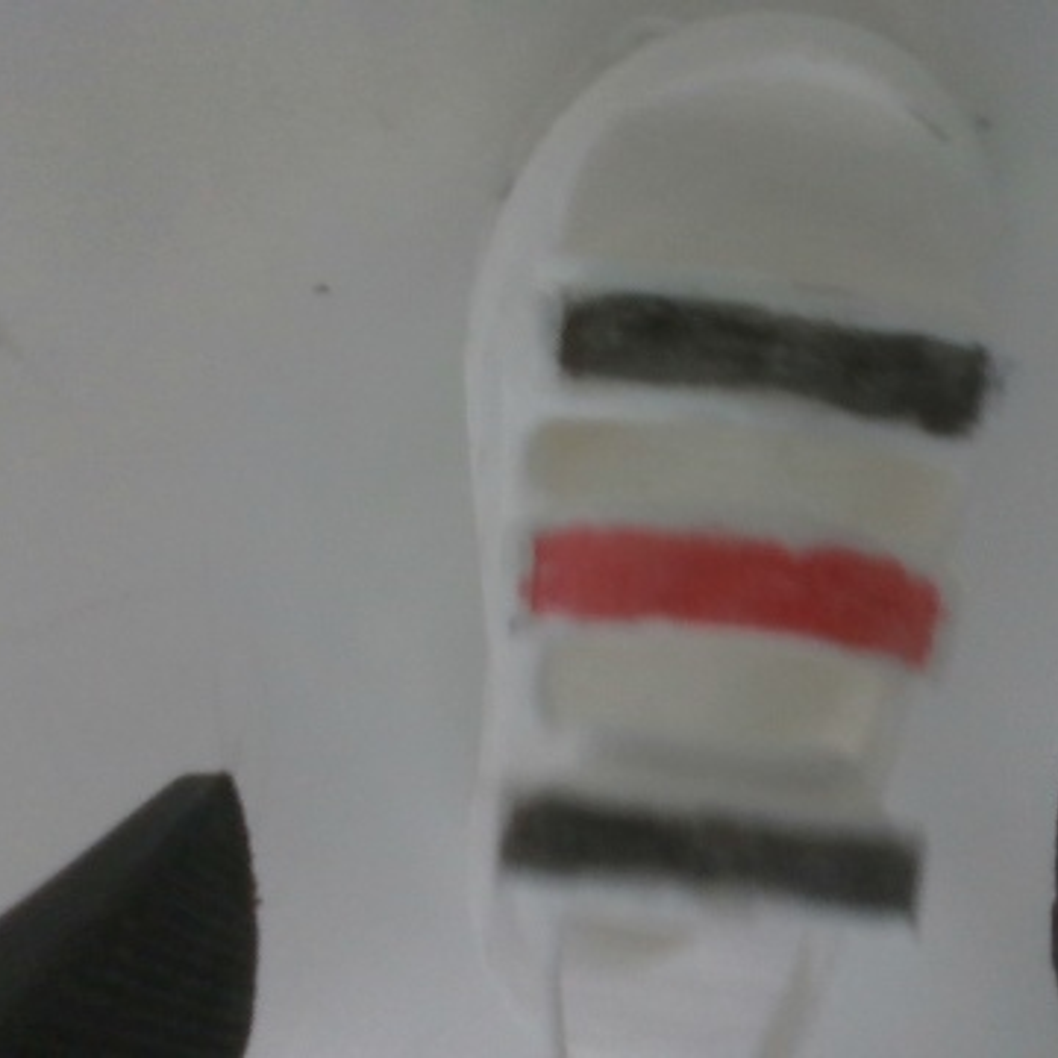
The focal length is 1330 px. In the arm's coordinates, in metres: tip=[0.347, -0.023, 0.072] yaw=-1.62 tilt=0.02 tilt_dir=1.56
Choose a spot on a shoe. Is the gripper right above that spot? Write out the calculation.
Shoe: at (730, 559)
Spot straight below the gripper: (677, 809)
Gap right in the image ≈ 0.005 m
Gap up in the image ≈ 0.022 m
Image right, in the arm's axes = (cos(yaw), sin(yaw)) = (cos(-1.62), sin(-1.62)) = (-0.049, -0.999)
Image up, in the arm's axes = (-sin(yaw), cos(yaw)) = (0.999, -0.049)
Move = gap right × image right + gap up × image up = 0.005 × (-0.049, -0.999) + 0.022 × (0.999, -0.049) = (0.022, -0.006) m
New position = tip + move = (0.347, -0.023) + (0.022, -0.006) = (0.369, -0.029) m
Distance to move = √(0.022² + (-0.006)²) = 0.023 m
Lined up (within 0.02 m)? 0.023 ≥ 0.02, so no
